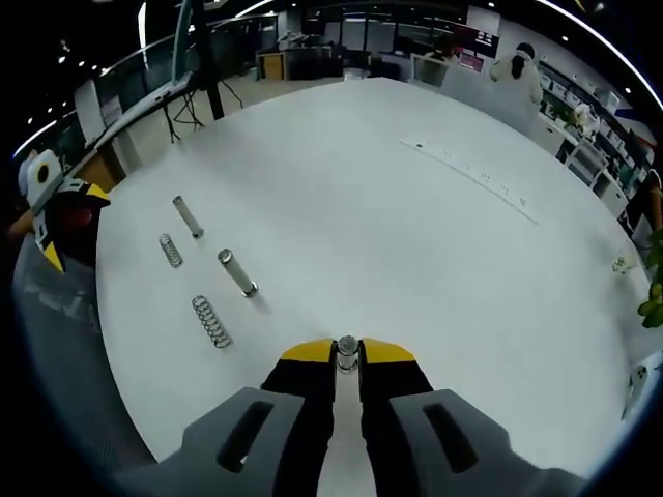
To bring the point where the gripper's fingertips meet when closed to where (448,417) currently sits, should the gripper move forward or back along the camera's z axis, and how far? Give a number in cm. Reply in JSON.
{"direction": "back", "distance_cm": 8.3}

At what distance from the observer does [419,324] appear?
0.173m

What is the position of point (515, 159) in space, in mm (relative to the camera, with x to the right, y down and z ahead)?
(457, -225, 401)

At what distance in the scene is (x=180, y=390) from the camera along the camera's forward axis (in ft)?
0.410

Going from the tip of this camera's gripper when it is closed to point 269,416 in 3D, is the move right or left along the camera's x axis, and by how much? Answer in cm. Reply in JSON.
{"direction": "left", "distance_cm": 2.4}

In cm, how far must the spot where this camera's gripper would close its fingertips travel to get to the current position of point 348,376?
4.4

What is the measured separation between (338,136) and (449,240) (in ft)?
0.916

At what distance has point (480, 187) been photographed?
0.981ft

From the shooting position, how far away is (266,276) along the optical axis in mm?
200

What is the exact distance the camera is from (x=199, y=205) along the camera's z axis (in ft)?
0.860

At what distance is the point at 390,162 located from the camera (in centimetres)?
32.4

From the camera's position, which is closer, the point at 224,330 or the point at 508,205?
the point at 224,330

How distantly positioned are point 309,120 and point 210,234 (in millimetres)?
340

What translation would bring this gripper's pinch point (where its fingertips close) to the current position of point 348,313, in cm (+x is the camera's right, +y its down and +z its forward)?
(0.4, -0.5, 5.5)

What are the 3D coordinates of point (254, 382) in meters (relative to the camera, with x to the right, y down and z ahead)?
(-0.067, 0.108, 0.141)

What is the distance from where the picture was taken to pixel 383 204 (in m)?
0.262

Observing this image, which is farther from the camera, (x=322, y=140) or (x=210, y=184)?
(x=322, y=140)

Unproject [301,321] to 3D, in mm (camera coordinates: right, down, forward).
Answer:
(-31, 63, 175)

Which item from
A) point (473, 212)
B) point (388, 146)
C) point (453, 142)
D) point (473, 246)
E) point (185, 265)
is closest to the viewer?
point (185, 265)

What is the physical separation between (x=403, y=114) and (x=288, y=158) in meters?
0.357

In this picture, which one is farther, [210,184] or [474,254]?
[210,184]

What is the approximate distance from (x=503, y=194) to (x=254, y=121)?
551mm

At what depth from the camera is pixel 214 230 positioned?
0.768ft

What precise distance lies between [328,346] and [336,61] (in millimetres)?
4667

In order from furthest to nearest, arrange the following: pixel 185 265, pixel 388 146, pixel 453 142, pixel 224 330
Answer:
pixel 453 142
pixel 388 146
pixel 185 265
pixel 224 330

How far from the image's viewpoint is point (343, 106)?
49.2 centimetres

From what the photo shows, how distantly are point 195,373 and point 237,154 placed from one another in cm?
34.7
